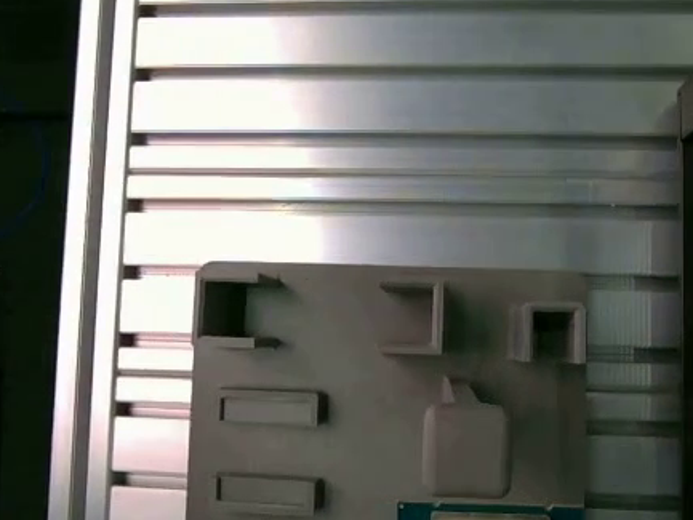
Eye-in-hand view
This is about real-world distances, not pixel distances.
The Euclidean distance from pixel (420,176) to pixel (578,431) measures 0.164 m.
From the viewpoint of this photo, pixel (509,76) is 0.355 m away.
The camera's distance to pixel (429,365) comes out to 0.340 m.
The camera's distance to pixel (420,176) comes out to 0.358 m.
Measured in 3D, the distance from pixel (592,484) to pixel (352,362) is 0.145 m.
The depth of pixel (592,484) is 0.325 m.
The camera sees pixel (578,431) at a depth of 0.325 m.
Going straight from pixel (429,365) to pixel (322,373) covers 0.059 m.
